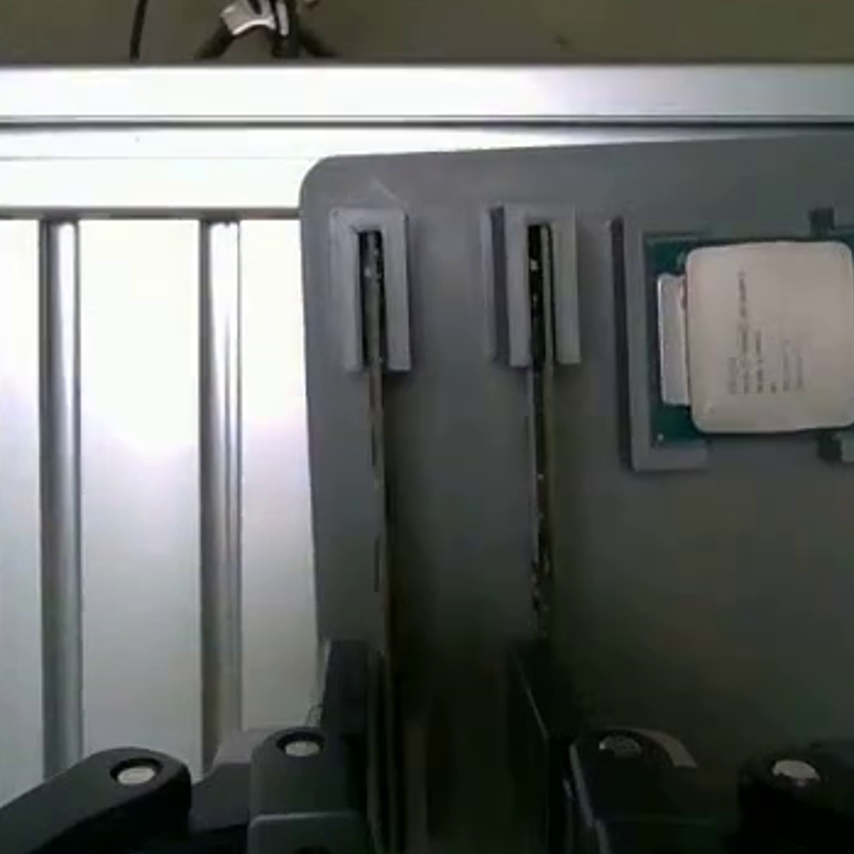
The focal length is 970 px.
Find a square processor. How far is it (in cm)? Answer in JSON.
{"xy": [769, 329], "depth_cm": 21.2}
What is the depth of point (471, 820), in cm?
22.6
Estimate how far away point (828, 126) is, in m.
0.235
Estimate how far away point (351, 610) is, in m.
0.225
